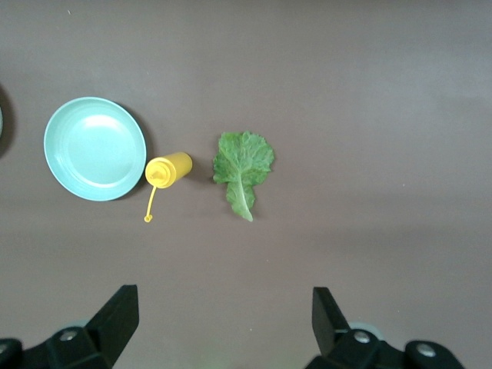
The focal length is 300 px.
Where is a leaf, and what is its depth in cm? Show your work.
Pixel: (243, 161)
Endpoints: (228, 201), (253, 134)
Apparent span = √((253 − 228)² + (201 − 134)²) = 72 px
Real span ≈ 13.8 cm
Distance = focal length × real span / apparent span = 300 × 13.8 / 72 = 57.5 cm
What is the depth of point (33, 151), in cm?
59.7
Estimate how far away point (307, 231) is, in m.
0.615
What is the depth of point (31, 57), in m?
0.561
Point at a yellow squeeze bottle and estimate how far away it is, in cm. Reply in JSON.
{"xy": [166, 169], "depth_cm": 44.4}
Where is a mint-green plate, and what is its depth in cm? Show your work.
Pixel: (94, 142)
Endpoints: (94, 97), (94, 200)
Apparent span = 200 − 97 = 103 px
Real span ≈ 19.9 cm
Distance = focal length × real span / apparent span = 300 × 19.9 / 103 = 58.0 cm
